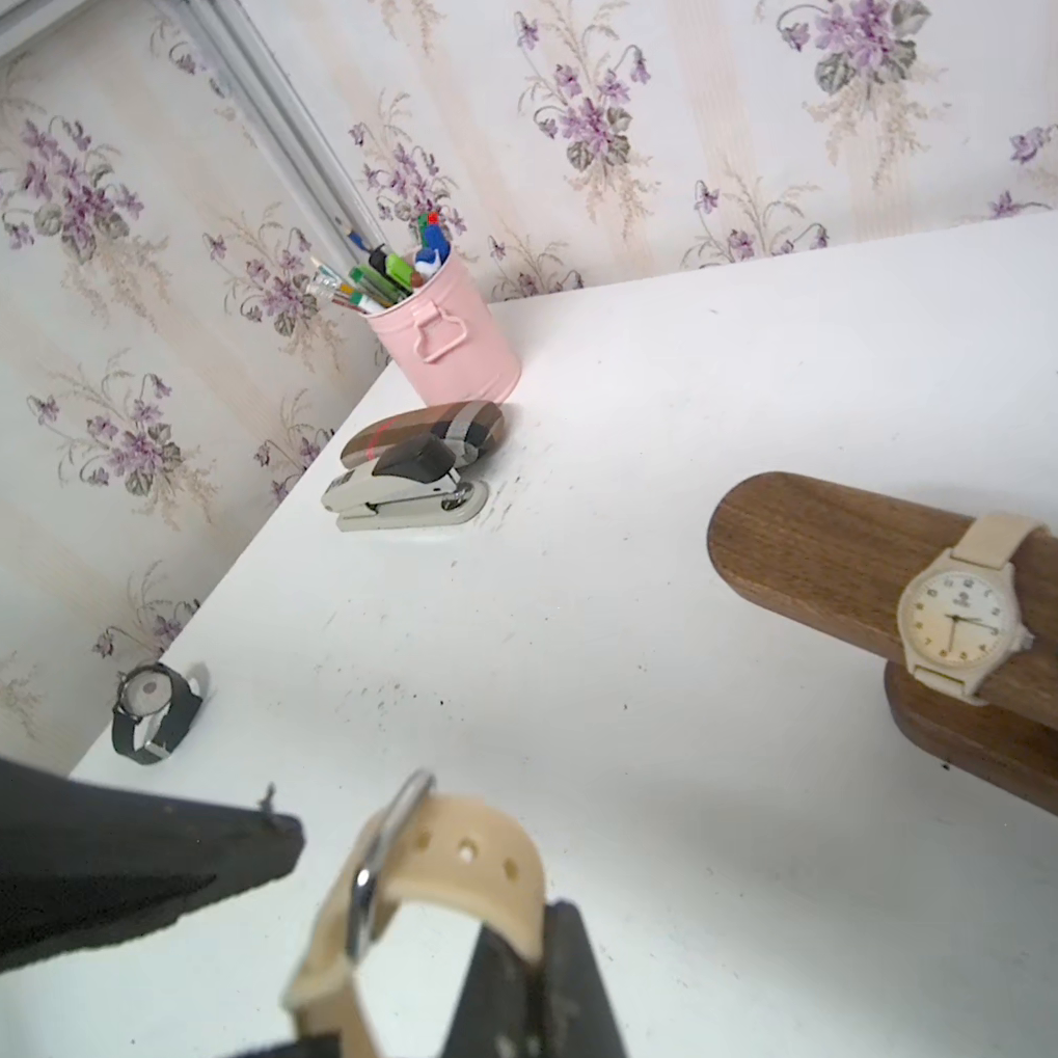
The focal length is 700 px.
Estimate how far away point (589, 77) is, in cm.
55.0
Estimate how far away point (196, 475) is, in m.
0.70
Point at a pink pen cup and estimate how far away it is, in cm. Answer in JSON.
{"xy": [449, 347], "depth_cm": 55.8}
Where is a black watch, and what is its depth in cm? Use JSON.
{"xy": [153, 707], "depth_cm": 52.5}
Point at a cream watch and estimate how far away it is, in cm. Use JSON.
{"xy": [962, 617], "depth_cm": 20.9}
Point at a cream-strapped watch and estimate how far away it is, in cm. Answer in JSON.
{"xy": [469, 852], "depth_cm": 8.7}
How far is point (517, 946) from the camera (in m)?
0.08
